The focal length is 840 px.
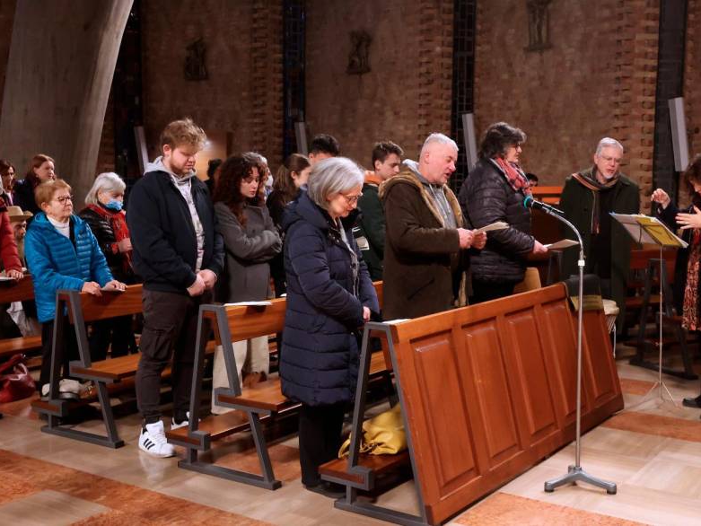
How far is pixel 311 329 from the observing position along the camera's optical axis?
390 centimetres

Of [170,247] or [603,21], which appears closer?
[170,247]

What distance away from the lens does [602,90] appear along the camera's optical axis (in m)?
10.8

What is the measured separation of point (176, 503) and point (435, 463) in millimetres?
1286

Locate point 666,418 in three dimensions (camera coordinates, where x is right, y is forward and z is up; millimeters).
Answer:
(2108, 5509, -1039)

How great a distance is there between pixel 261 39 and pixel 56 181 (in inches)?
388

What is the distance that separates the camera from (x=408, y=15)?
42.1 ft

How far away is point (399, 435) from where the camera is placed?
13.3 ft

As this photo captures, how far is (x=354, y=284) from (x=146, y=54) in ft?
44.0

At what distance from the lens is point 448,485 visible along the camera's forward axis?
3.79 m

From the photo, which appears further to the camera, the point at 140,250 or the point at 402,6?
the point at 402,6

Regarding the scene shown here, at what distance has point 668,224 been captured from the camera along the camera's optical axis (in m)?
5.82

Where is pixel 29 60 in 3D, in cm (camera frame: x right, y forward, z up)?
(-308, 813, 194)

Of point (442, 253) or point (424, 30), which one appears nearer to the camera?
point (442, 253)

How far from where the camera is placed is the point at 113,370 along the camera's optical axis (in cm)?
494

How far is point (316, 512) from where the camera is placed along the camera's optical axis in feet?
12.9

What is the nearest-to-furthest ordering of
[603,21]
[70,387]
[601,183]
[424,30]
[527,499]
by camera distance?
1. [527,499]
2. [70,387]
3. [601,183]
4. [603,21]
5. [424,30]

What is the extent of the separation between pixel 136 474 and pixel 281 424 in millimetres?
1111

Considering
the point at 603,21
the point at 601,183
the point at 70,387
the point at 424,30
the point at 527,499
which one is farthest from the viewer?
the point at 424,30

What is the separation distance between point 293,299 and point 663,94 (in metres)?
7.79

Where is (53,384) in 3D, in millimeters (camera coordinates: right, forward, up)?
(-1811, 5167, -742)

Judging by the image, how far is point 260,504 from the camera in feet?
13.3

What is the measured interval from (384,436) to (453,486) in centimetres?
42
